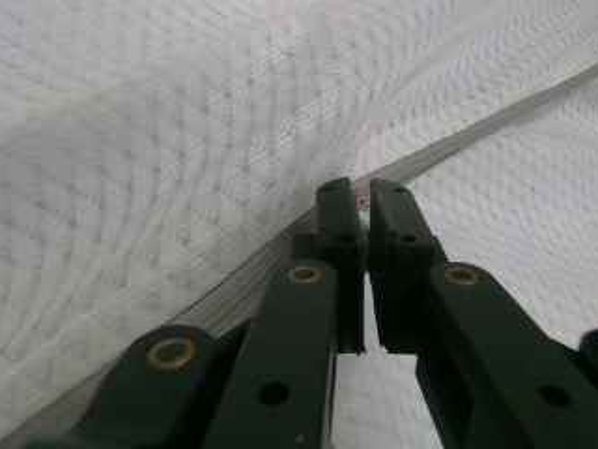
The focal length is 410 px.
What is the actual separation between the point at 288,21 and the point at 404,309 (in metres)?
0.110

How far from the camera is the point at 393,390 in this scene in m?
0.127

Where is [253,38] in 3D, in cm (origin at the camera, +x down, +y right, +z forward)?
(-6.2, -1.5, 13.7)

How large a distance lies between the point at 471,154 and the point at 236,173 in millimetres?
103

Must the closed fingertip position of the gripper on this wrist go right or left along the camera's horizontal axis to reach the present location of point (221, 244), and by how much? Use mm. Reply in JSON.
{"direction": "left", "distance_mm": 39}

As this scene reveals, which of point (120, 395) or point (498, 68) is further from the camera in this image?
point (498, 68)

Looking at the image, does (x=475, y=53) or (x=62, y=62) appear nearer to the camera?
(x=62, y=62)

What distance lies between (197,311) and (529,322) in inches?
2.98

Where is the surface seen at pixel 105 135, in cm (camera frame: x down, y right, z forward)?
(-2.4, -5.2, 11.4)

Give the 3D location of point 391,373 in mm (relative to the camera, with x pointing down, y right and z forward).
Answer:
(46, 29, 124)

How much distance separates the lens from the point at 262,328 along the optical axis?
0.207 feet

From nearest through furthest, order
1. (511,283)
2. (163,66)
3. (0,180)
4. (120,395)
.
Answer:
(120,395)
(0,180)
(163,66)
(511,283)

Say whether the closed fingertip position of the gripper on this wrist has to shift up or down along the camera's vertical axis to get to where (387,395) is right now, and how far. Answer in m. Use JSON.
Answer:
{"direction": "down", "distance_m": 0.052}

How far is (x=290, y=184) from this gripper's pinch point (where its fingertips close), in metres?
0.030

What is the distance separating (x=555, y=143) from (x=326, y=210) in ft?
0.510

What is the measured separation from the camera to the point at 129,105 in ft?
0.390

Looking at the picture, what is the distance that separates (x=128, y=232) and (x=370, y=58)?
109mm

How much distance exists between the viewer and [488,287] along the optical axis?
69 millimetres

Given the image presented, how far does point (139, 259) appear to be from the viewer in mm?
102

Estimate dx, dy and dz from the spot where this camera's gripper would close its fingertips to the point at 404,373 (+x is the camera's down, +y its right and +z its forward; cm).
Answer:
(4.4, 1.4, 1.3)

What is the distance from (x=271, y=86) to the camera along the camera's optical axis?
5.32 inches

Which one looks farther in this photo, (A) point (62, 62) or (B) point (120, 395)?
(A) point (62, 62)

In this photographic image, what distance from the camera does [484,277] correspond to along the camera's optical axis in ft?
0.236

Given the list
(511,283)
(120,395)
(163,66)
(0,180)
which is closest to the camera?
(120,395)

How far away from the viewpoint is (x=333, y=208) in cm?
9.9

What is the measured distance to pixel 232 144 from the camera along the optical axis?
128 millimetres

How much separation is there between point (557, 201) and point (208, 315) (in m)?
0.165
